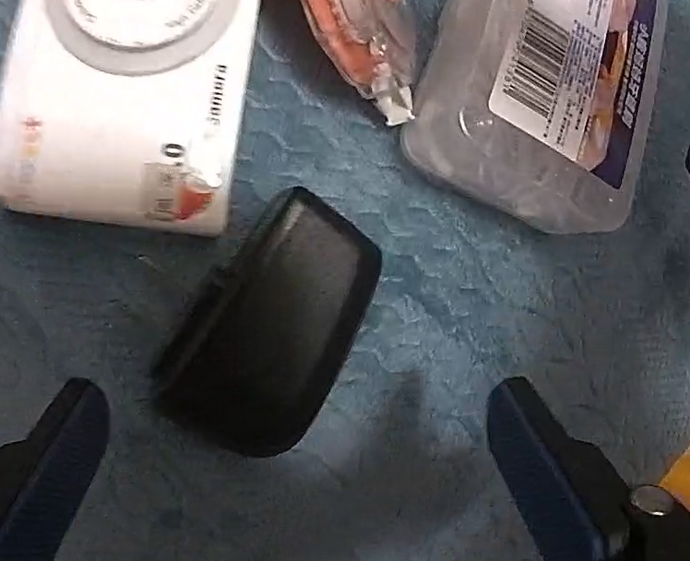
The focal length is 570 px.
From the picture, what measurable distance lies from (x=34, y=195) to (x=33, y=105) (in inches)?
0.77

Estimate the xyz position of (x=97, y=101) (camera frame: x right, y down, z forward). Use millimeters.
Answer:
(-52, -38, 107)

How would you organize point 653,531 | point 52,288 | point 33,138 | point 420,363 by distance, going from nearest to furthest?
1. point 653,531
2. point 33,138
3. point 52,288
4. point 420,363

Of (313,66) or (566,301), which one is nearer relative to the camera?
(313,66)

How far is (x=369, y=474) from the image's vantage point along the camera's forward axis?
0.504 feet

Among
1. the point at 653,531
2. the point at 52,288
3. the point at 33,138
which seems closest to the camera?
the point at 653,531

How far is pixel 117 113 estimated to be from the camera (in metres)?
0.109

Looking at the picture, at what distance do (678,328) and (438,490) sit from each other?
0.362 ft

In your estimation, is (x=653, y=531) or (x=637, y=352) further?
(x=637, y=352)

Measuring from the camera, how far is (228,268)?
129 mm

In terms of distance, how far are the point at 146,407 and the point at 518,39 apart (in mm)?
128

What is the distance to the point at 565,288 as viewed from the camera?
0.170m

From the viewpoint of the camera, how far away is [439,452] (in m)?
0.160

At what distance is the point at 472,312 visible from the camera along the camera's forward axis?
16.0cm

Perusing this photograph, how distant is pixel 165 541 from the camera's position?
138 millimetres

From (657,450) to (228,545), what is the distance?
15.9 cm

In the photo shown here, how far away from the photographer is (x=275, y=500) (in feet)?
0.479

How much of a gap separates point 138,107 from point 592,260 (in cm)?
14.2

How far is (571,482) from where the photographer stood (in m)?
0.082

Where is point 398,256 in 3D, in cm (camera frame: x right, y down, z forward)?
(1.4, -0.6, 15.2)

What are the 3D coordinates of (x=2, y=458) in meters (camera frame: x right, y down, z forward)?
(-0.055, 0.030, 0.077)

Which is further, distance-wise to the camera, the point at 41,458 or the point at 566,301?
the point at 566,301

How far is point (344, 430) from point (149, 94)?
98 millimetres
